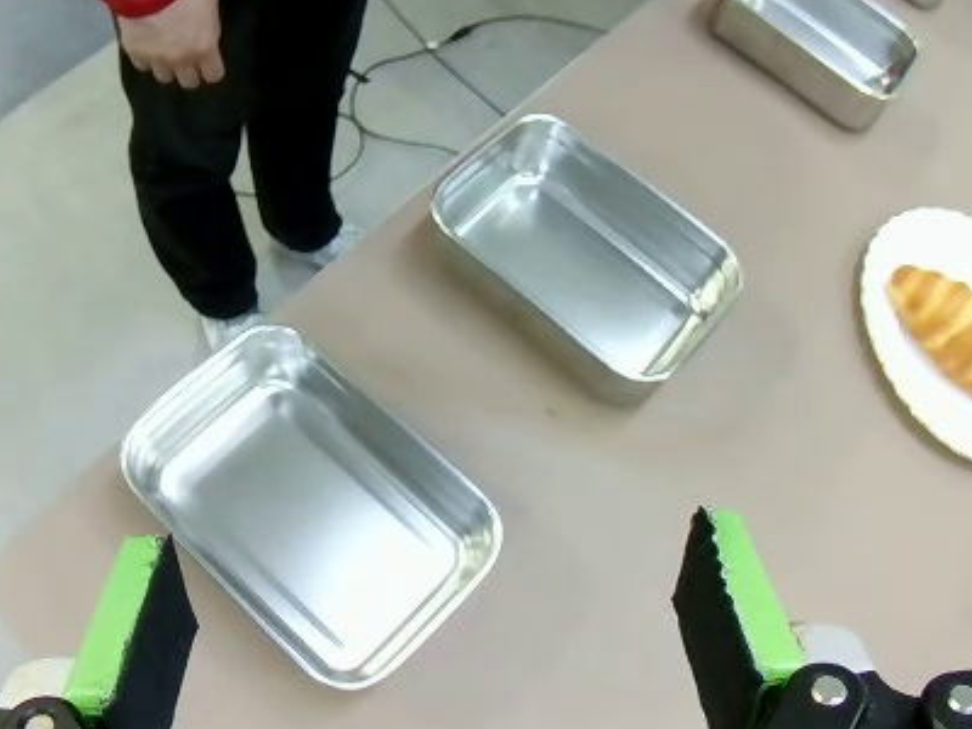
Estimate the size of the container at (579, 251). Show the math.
Actual size ~ 19.0 cm
Edge pixels: (474, 153), (694, 348)
Apparent size = sqrt((694 - 474)**2 + (348 - 153)**2) = 294 px
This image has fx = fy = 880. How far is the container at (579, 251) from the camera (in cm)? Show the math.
Depth = focal length * actual size / apparent size = 880 * 19.0 / 294 = 56.9 cm
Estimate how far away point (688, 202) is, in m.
0.618
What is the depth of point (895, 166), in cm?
65.5
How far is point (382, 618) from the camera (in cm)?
46.4
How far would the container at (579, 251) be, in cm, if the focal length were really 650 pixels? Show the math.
Depth = focal length * actual size / apparent size = 650 * 19.0 / 294 = 42.0 cm
